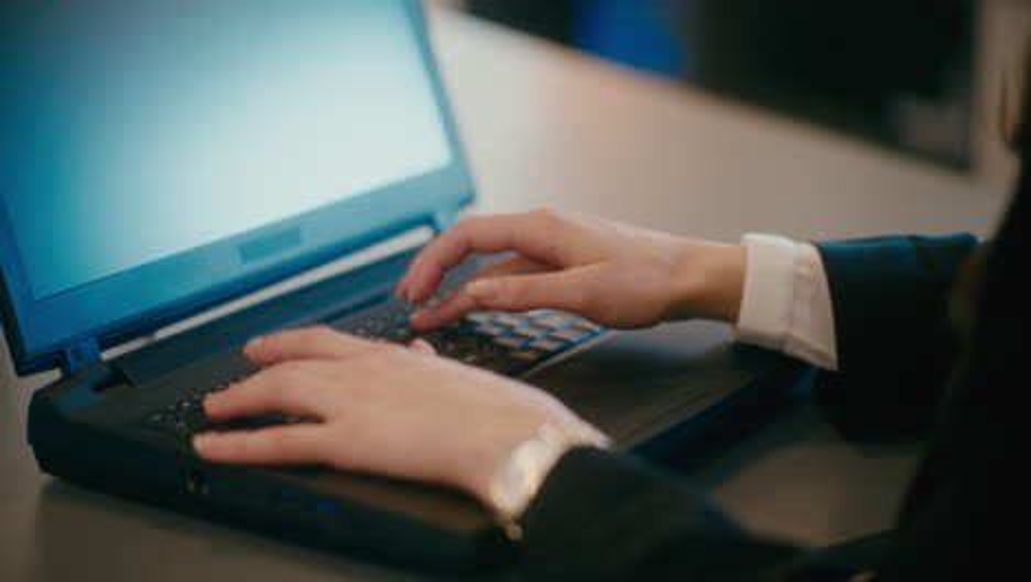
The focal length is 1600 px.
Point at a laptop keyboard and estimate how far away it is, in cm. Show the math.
Position in the image: (448, 342)
Edges: (144, 422), (602, 329)
Size in pixels = sqrt((602 - 144)^2 + (422 - 329)^2) = 467 px
Real size ≈ 22.5 cm
Depth = focal length * real size / size in pixels = 1600 * 22.5 / 467 = 77.1 cm
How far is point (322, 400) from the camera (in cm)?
66.1
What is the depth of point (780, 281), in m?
0.77
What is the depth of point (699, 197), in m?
1.06
